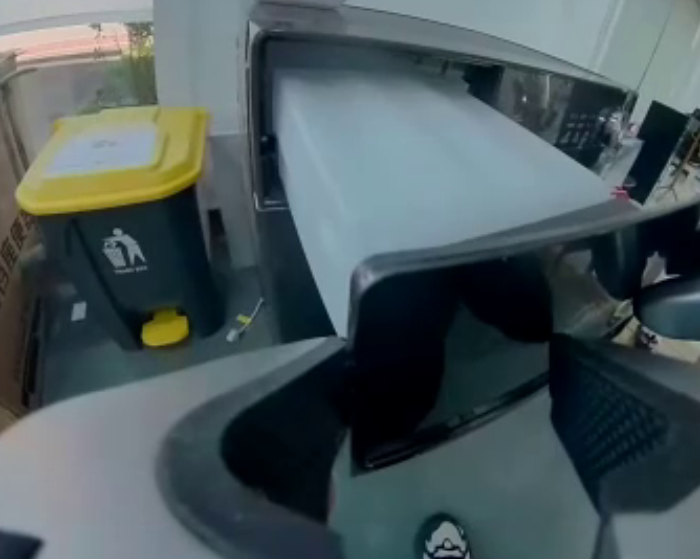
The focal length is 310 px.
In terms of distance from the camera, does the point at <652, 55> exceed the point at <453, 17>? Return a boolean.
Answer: true
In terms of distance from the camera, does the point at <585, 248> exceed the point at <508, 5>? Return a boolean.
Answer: false
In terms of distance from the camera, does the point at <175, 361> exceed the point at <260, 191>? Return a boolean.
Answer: true
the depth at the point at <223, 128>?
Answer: about 86.6 cm
